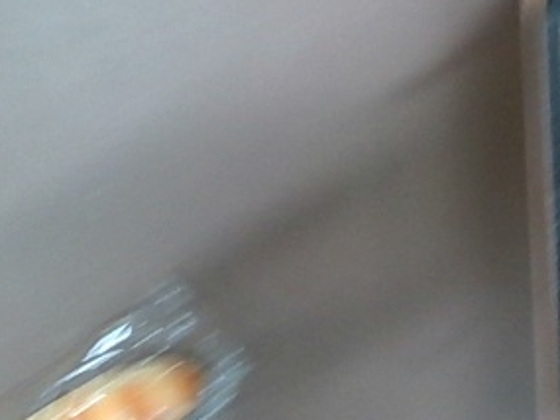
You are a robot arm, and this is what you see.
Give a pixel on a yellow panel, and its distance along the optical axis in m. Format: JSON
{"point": null, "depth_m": null}

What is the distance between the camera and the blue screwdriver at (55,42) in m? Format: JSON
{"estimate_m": null}

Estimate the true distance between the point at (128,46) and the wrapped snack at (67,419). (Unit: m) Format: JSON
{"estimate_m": 0.213}

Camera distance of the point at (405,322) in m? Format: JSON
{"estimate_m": 0.490}

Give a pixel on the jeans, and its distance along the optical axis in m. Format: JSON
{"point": null, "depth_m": null}

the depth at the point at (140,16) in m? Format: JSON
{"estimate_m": 0.439}

